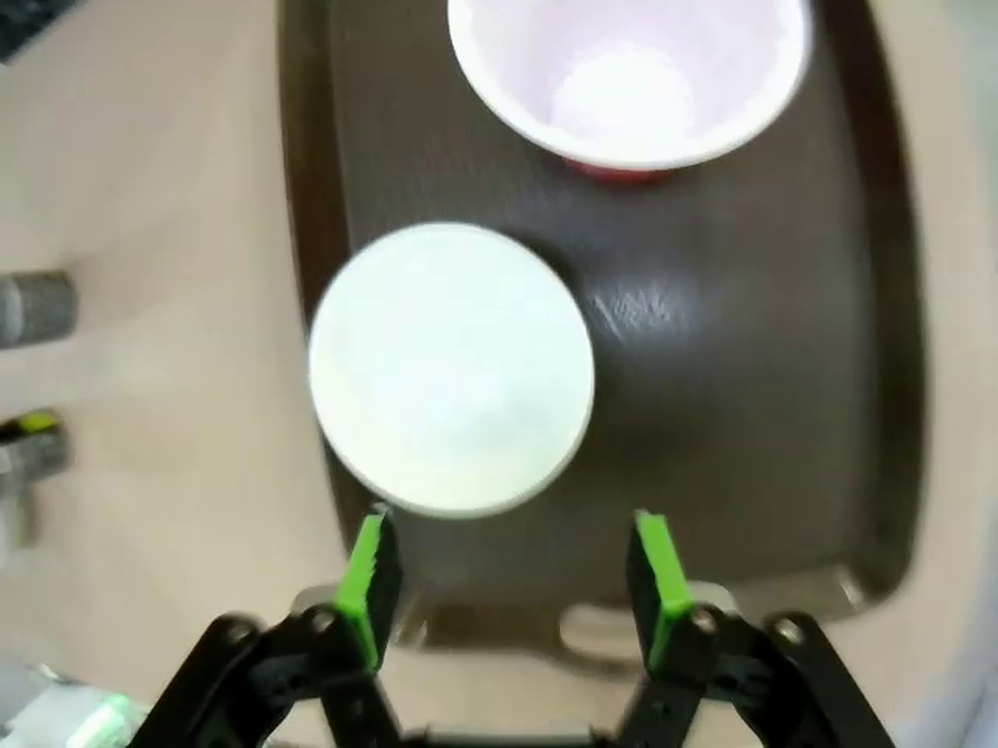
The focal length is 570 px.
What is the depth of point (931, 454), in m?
0.236
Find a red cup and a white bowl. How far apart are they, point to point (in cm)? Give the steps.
Red cup: at (627, 70), depth ~ 22.5 cm
White bowl: at (454, 370), depth ~ 21.0 cm
Gap in the image plane ~ 15.5 cm
Depth gap = 22.5 - 21.0 = 1.5 cm
Distance = sqrt(gap in the image plane**2 + depth gap**2) = sqrt(15.5**2 + 1.5**2) = 15.6 cm
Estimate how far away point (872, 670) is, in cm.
26.3
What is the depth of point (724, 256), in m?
0.238
